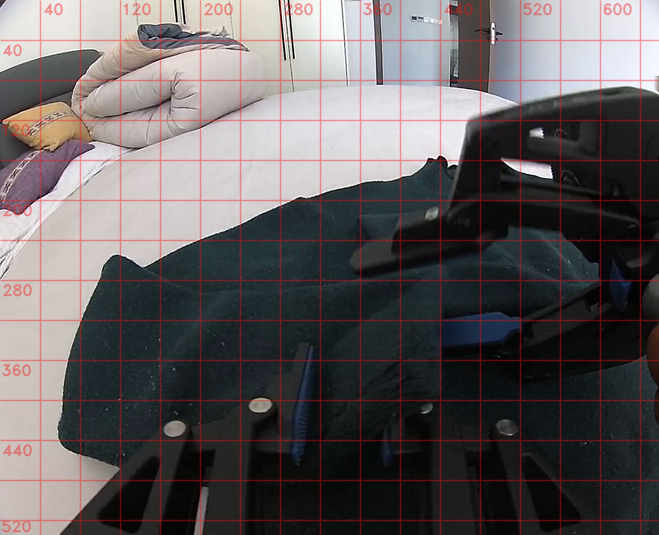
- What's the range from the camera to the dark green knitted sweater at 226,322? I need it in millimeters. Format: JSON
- {"estimate_mm": 149}
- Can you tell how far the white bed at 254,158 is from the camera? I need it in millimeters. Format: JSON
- {"estimate_mm": 417}
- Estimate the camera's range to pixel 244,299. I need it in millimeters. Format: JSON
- {"estimate_mm": 161}
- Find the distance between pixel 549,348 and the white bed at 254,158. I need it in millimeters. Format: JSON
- {"estimate_mm": 436}
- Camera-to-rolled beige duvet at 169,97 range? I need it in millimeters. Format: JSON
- {"estimate_mm": 750}
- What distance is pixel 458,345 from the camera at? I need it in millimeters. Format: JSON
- {"estimate_mm": 121}
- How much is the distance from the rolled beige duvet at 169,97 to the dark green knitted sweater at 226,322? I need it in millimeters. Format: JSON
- {"estimate_mm": 986}
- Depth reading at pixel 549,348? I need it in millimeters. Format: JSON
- {"estimate_mm": 91}
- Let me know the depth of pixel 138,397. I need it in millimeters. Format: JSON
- {"estimate_mm": 124}
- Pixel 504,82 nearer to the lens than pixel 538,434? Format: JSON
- {"estimate": false}
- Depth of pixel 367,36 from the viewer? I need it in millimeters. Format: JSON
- {"estimate_mm": 2262}
